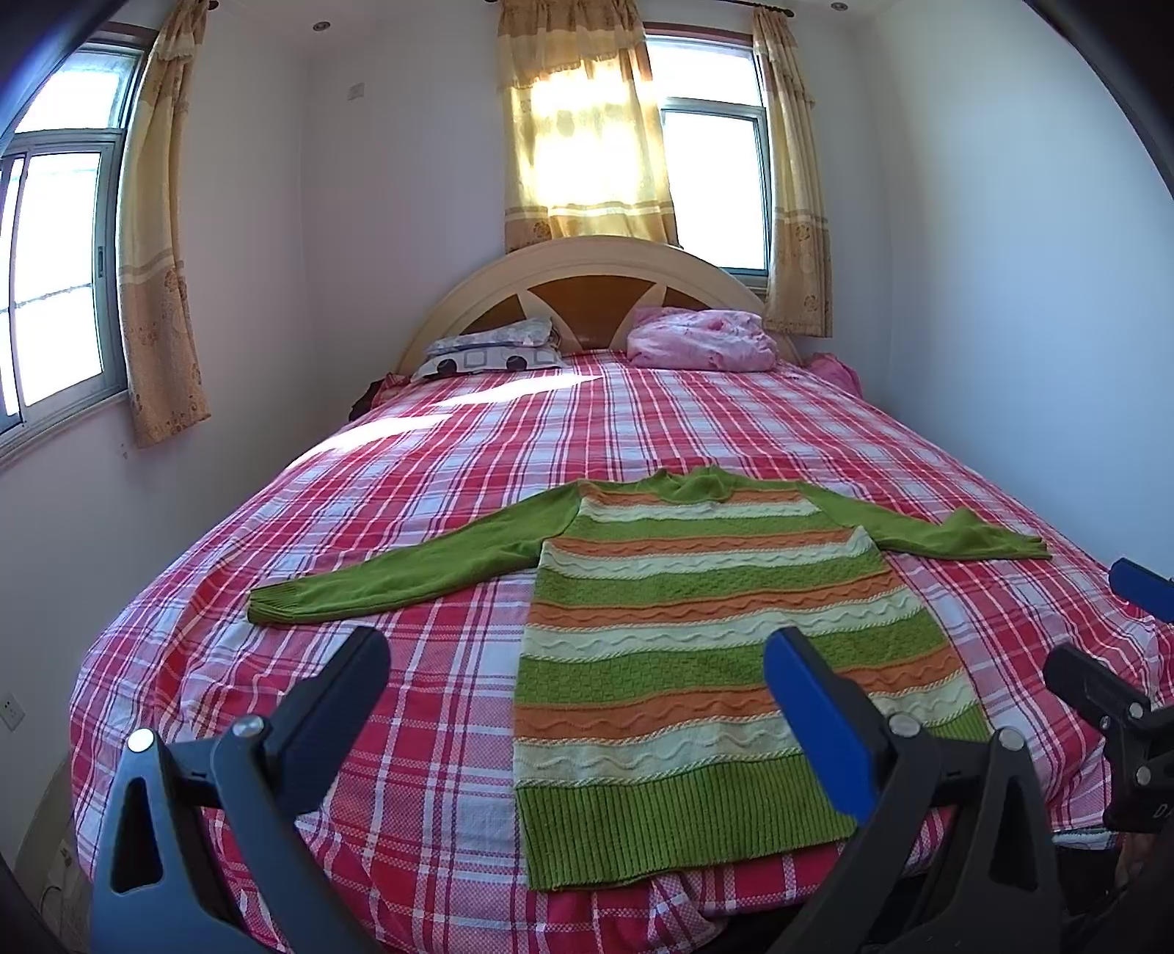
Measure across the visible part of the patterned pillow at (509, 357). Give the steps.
Real span ≈ 51.0 cm
Opposite edges: (420, 366), (559, 353)
Span in the image = √((559 − 420)² + (366 − 353)²) = 140 px
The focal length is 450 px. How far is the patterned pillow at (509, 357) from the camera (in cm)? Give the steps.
Depth = focal length × real span / span in the image = 450 × 51.0 / 140 = 163.9 cm
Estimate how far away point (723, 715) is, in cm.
27.1
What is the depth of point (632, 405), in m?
1.06
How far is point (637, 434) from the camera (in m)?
0.86
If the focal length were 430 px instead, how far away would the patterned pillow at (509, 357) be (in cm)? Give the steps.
Depth = focal length × real span / span in the image = 430 × 51.0 / 140 = 156.6 cm
